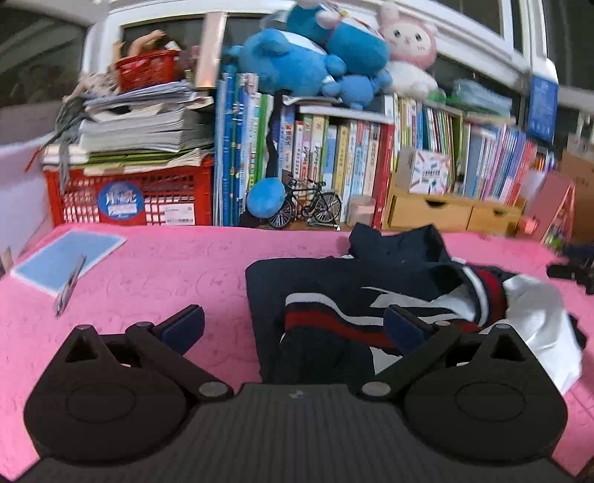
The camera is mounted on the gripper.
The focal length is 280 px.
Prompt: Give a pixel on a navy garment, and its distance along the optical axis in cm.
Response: (334, 282), 31.8 cm

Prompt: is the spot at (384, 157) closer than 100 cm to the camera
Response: Yep.

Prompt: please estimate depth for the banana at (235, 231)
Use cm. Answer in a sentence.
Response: I can't see the banana here.

